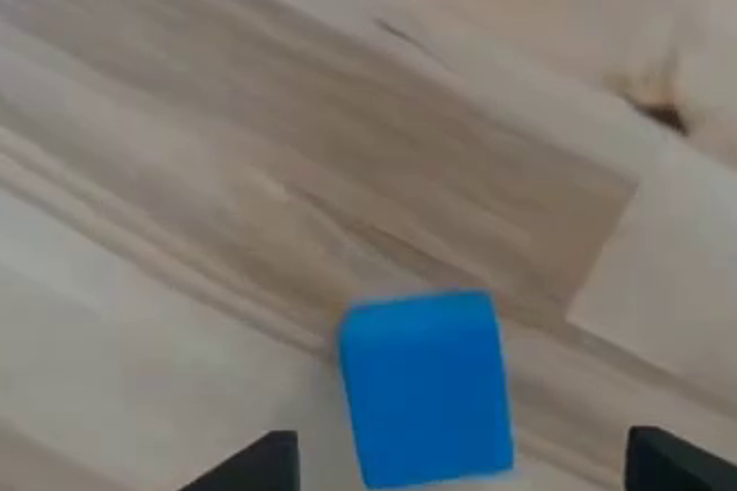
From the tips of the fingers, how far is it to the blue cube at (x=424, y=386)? Around 28 mm.
